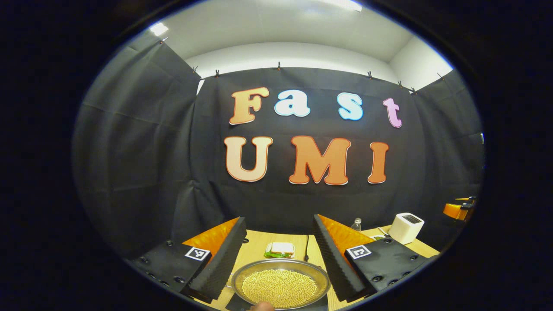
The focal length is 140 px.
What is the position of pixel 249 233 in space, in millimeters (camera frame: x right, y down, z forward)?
(-153, 506, 677)

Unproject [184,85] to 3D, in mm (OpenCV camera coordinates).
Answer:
(-703, -629, 753)

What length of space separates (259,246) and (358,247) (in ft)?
2.23

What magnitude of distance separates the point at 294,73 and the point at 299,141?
0.65 meters

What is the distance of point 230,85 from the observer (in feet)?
3.19

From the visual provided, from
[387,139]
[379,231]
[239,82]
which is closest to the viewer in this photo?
[379,231]

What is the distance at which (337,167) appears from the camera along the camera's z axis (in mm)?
762

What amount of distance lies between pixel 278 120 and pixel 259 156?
0.967 feet

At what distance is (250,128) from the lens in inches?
35.13

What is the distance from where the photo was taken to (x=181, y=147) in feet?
2.63

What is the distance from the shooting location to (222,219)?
914mm

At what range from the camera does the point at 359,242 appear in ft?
0.23

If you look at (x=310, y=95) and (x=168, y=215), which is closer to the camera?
(x=168, y=215)

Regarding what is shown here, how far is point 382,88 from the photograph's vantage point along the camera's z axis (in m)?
0.76

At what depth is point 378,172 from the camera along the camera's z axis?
70.7cm

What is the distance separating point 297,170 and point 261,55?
1.25 metres

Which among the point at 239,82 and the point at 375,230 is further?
the point at 239,82

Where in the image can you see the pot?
(281, 286)
